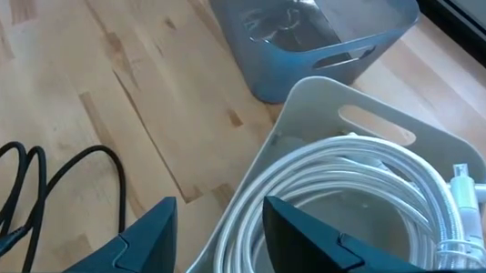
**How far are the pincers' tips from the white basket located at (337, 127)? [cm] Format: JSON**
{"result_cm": 17.5}

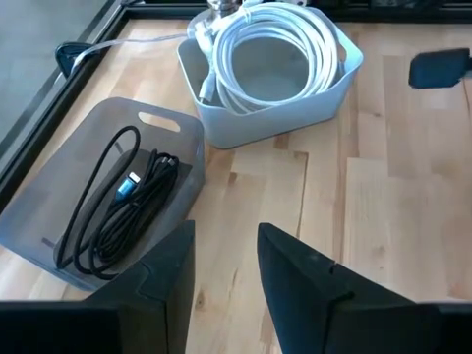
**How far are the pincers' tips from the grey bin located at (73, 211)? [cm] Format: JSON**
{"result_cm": 31.4}

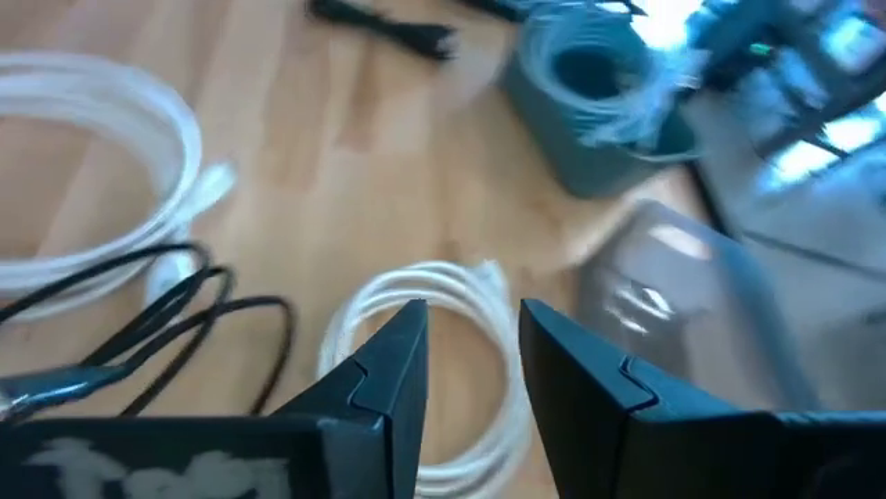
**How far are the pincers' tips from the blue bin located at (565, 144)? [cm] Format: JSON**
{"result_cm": 34.6}

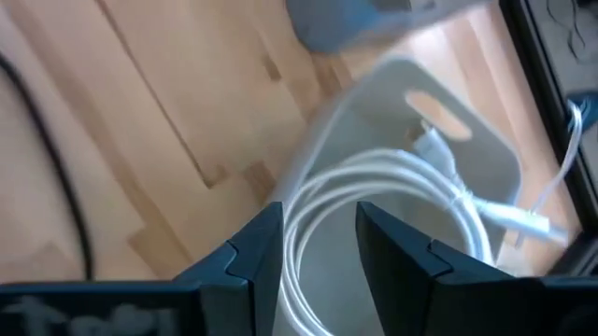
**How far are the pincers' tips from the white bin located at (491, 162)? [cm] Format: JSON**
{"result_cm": 16.6}

